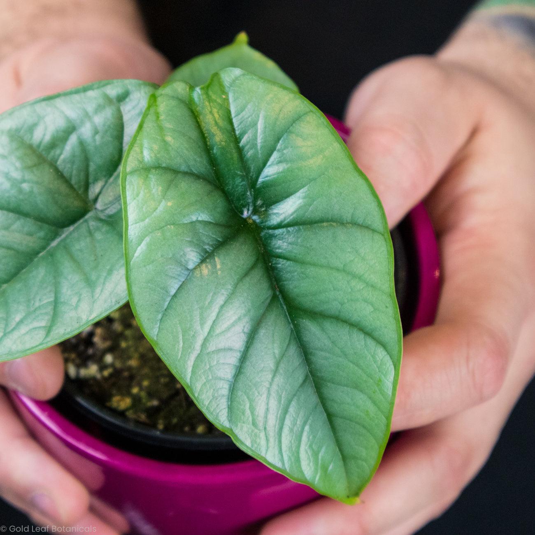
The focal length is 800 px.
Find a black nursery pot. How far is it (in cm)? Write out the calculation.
Pixel: (212, 444)
Endpoints: (110, 444), (415, 281)
Span in pixels = √((415 - 110)² + (444 - 281)²) = 346 px
Real span ≈ 9.8 cm
Distance = focal length · real span / span in pixels = 800 · 9.8 / 346 = 22.7 cm
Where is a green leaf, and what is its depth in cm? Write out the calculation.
Pixel: (266, 274)
Endpoints: (195, 87), (349, 502)
Span in pixels = √((349 - 195)² + (502 - 87)²) = 443 px
Real span ≈ 9.6 cm
Distance = focal length · real span / span in pixels = 800 · 9.6 / 443 = 17.3 cm
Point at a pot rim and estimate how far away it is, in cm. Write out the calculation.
Pixel: (246, 465)
Endpoints: (99, 462), (439, 260)
Span in pixels = √((439 - 99)² + (462 - 260)²) = 395 px
Real span ≈ 10.9 cm
Distance = focal length · real span / span in pixels = 800 · 10.9 / 395 = 22.1 cm
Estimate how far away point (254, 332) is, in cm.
17.4
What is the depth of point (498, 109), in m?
0.287
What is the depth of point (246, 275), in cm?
17.7
